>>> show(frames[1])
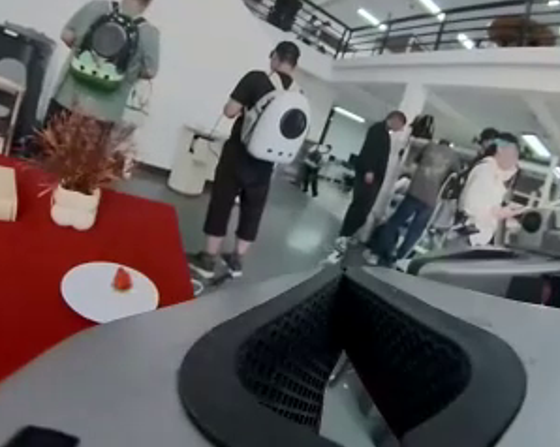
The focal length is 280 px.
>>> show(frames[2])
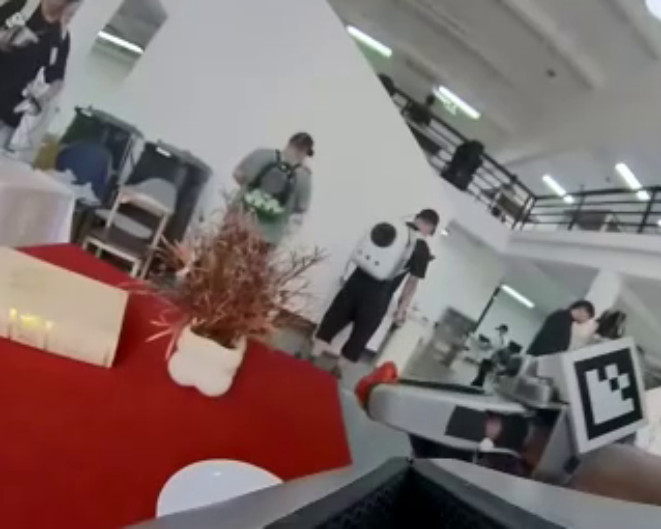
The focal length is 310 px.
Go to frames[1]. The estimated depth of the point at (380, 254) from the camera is 3.26 m.
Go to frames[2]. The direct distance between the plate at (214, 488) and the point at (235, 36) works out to 3.90 m.
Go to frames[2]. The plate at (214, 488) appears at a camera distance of 0.27 m.
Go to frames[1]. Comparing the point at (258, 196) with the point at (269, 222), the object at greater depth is the point at (269, 222).
